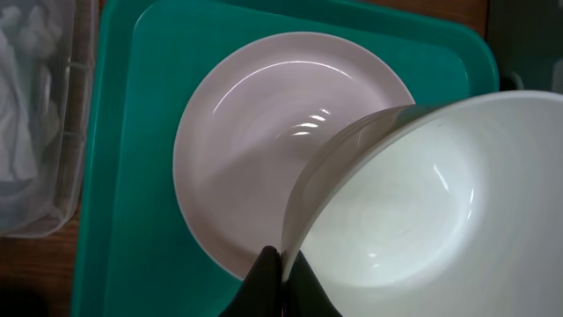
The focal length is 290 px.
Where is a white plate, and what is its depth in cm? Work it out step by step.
Location: (302, 82)
Endpoints: (187, 223), (352, 42)
Span in pixels = √((352 - 187)² + (223 - 42)²) = 245 px
Physical span ≈ 17.4 cm
Depth = focal length · physical span / span in pixels = 290 · 17.4 / 245 = 20.6 cm
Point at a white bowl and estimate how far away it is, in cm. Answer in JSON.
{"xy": [428, 194], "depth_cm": 12.9}
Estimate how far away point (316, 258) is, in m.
0.129
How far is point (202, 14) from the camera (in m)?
0.208
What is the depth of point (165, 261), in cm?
21.2
